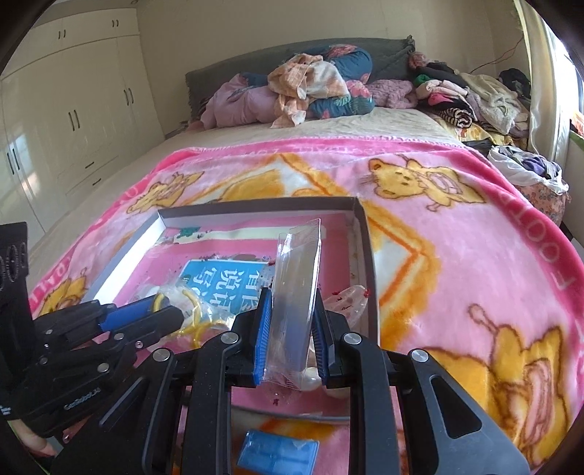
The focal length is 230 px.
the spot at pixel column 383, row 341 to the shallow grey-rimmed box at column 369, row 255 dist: 0.072 m
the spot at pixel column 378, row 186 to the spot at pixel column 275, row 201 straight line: 0.178 m
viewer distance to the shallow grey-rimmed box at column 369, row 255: 0.179 m
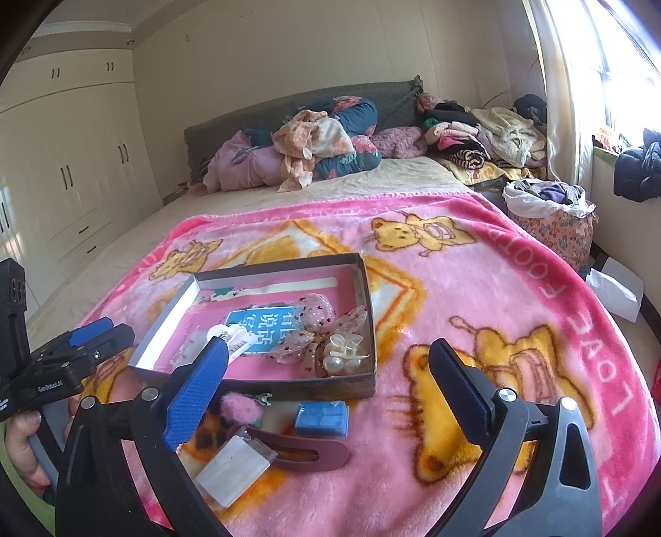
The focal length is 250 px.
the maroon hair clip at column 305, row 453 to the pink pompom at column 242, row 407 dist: 0.070 m
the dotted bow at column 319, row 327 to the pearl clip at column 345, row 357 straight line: 0.057 m
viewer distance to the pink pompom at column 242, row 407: 0.197 m
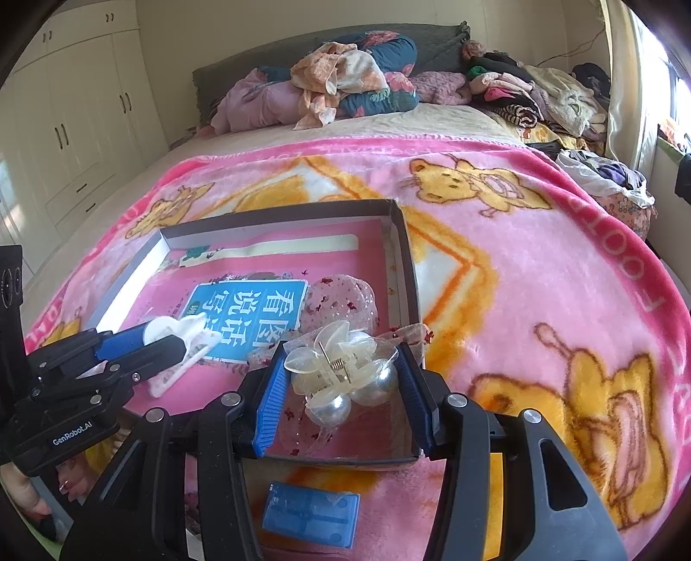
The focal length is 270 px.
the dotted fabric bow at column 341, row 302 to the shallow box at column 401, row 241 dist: 0.085 m
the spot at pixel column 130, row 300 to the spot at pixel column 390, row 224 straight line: 0.306 m
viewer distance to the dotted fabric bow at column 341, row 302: 0.153 m
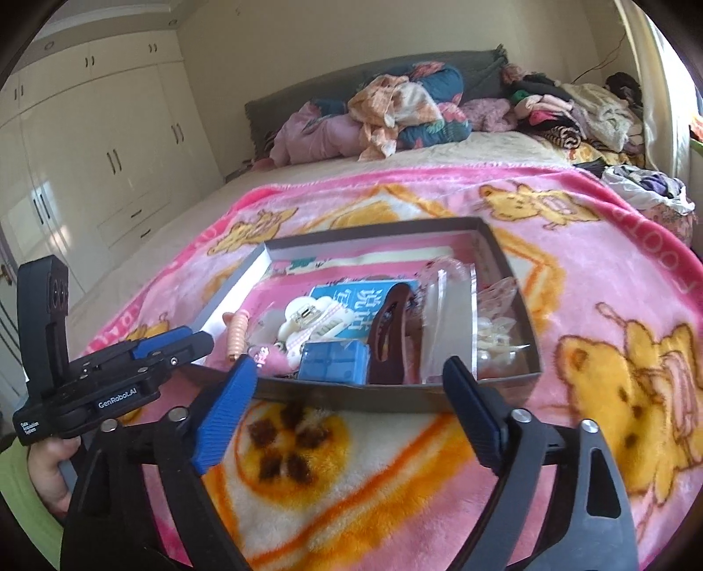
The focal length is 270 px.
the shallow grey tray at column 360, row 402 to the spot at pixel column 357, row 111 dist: 1.244 m
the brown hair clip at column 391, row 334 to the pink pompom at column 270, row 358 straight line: 0.094 m
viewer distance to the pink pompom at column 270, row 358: 0.198 m
